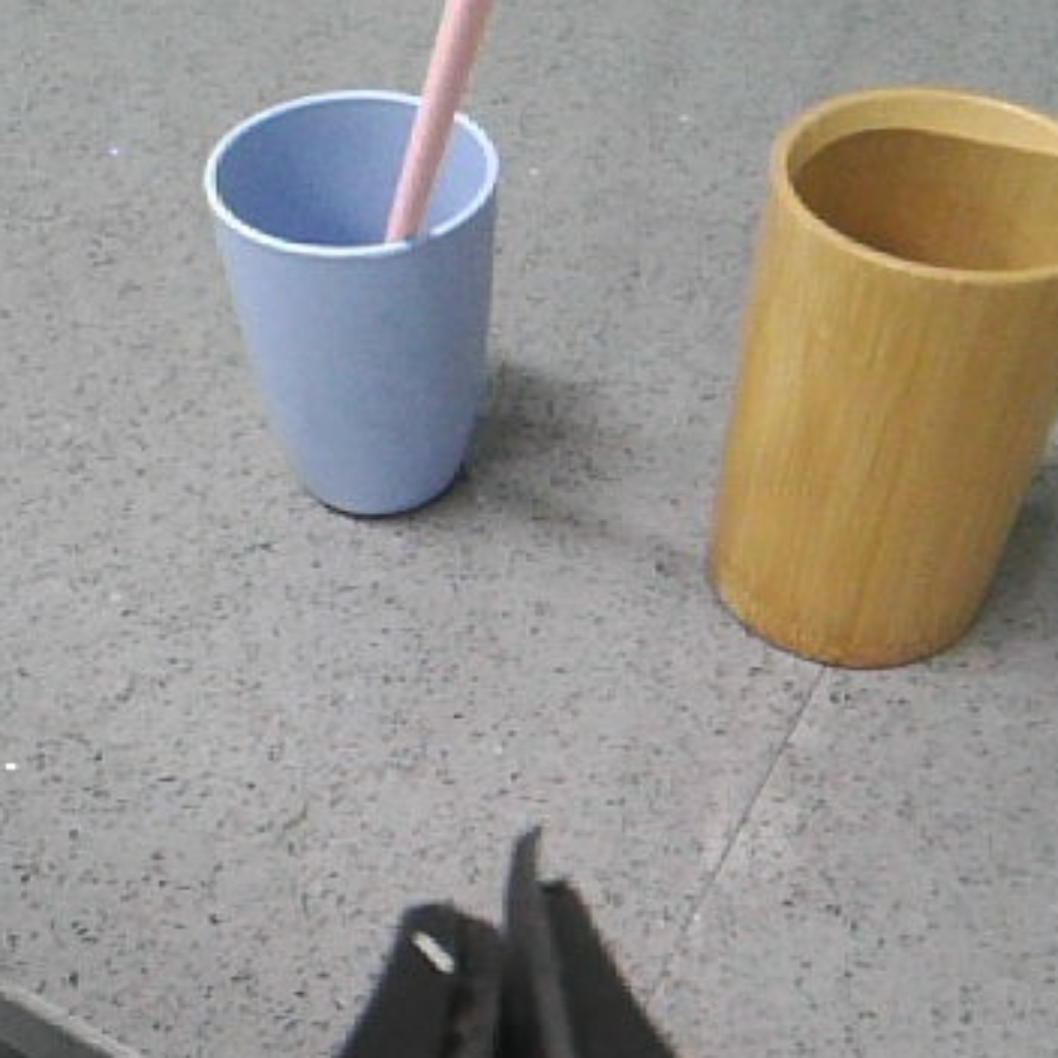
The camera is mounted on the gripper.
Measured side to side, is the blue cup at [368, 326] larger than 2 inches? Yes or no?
Yes.

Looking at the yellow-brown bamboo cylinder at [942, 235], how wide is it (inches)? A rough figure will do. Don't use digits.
Three inches.

